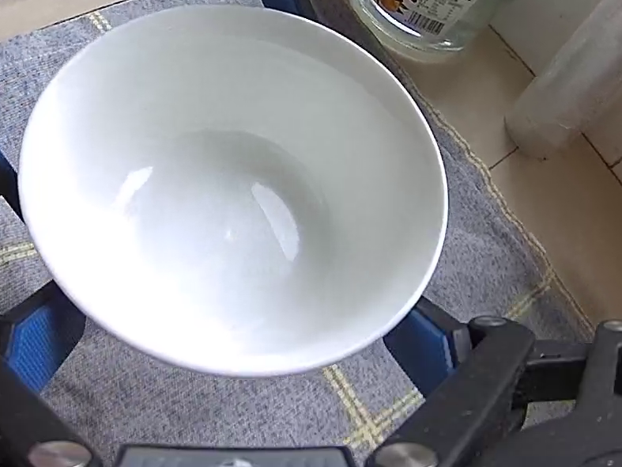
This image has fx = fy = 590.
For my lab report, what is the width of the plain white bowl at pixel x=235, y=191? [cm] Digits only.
10.1
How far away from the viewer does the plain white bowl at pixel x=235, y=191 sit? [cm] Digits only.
16.9
